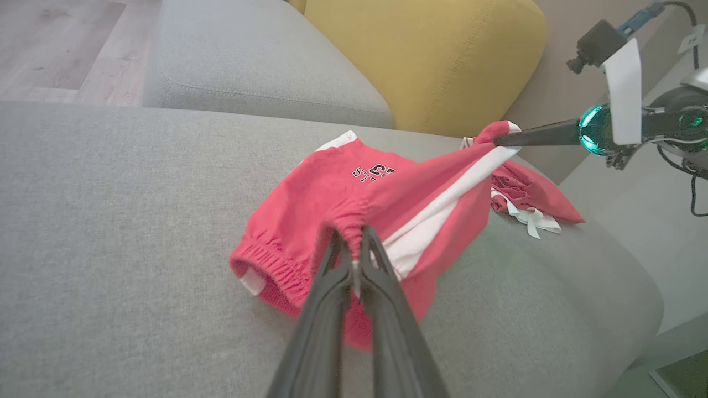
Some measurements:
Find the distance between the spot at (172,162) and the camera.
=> 276 mm.
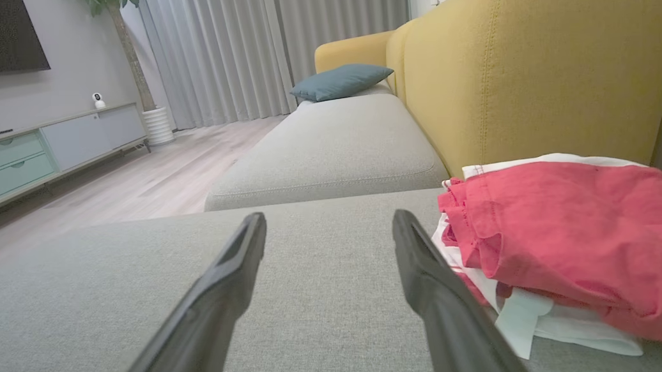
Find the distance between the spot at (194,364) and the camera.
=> 59 mm.
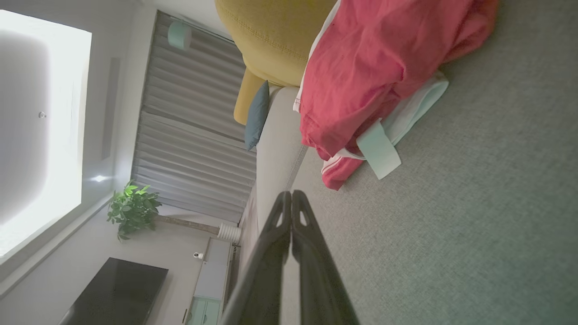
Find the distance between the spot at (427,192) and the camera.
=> 156 mm.
